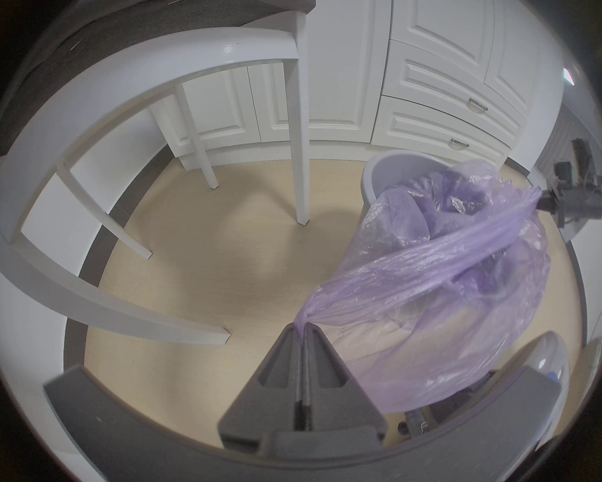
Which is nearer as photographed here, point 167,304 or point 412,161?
point 412,161

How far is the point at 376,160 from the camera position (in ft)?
0.59

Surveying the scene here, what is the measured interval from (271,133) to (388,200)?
54.1cm

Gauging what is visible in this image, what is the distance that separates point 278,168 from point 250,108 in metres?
0.23

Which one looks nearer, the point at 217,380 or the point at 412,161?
the point at 412,161

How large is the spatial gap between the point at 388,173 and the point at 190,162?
771 mm

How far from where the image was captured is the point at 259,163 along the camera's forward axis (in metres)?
0.61

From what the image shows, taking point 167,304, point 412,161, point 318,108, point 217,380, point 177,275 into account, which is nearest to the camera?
point 412,161

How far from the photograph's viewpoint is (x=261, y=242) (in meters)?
0.40

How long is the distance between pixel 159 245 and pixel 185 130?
1.432 ft

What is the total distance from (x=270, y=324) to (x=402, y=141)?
28.49 inches

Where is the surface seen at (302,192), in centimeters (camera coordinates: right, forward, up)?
(0.4, 33.3, 10.4)

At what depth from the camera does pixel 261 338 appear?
0.936ft

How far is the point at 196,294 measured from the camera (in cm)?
33.3

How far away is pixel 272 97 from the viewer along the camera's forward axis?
0.40 meters

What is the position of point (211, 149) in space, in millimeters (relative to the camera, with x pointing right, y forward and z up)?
(-359, 552, 370)

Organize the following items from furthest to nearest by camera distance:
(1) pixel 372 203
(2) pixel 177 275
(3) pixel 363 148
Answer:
(3) pixel 363 148 → (2) pixel 177 275 → (1) pixel 372 203

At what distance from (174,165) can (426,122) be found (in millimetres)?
1152

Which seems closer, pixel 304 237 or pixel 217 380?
pixel 217 380

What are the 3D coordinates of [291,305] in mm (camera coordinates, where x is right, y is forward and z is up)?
(-19, 319, -131)

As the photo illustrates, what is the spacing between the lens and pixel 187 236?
1.398 ft

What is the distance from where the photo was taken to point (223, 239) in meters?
0.41

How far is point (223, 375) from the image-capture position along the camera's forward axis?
24.3 cm
